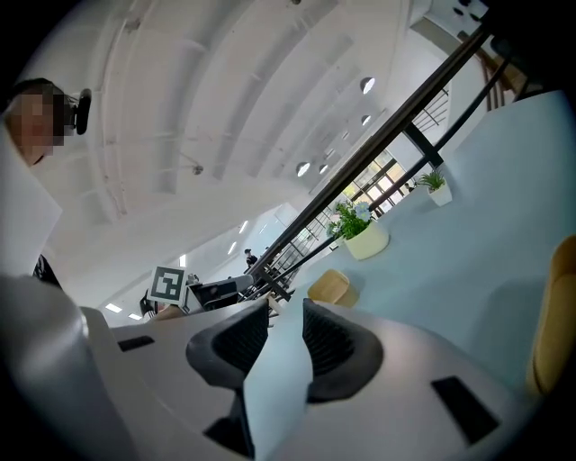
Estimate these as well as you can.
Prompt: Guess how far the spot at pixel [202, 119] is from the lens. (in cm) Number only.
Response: 187.5

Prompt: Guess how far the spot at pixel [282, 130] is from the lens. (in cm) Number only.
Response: 353.2

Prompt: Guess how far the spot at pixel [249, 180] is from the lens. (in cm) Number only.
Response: 447.2

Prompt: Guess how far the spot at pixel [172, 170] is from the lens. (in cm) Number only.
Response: 214.4

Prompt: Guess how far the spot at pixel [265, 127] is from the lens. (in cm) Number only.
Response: 313.1

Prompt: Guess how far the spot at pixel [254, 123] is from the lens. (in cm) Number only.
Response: 282.1

